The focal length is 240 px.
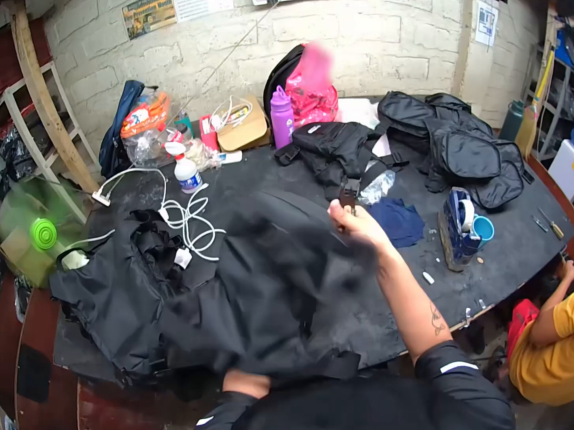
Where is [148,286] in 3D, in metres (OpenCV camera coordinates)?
(-0.235, 0.124, 0.352)

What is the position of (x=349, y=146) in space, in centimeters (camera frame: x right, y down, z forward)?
(18.8, -20.7, 70.1)

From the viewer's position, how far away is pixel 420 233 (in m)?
0.611

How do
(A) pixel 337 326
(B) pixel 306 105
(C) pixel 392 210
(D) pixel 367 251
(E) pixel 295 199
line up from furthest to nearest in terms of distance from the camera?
1. (B) pixel 306 105
2. (C) pixel 392 210
3. (A) pixel 337 326
4. (E) pixel 295 199
5. (D) pixel 367 251

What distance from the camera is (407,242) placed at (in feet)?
1.960

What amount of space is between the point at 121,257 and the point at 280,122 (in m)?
0.653

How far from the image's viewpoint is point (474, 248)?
0.464 m

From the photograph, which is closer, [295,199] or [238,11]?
[295,199]

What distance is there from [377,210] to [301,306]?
1.445 ft

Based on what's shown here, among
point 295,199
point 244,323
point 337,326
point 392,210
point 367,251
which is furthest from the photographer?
point 392,210

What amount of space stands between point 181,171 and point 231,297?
0.553 metres

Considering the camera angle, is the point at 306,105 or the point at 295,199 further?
the point at 306,105

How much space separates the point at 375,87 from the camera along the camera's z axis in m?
1.189

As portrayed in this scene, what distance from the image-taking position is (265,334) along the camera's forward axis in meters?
0.312

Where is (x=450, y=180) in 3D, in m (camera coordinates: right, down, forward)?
(0.562, -0.113, 0.694)

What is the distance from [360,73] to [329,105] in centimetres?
50.1

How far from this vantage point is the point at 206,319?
0.322 meters

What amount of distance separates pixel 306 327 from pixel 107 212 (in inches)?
33.74

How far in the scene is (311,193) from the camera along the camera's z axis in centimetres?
74.9

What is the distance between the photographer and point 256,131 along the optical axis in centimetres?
85.0

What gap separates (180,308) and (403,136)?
92.2cm

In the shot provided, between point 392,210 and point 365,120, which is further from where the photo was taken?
point 365,120

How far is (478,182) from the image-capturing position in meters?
0.642
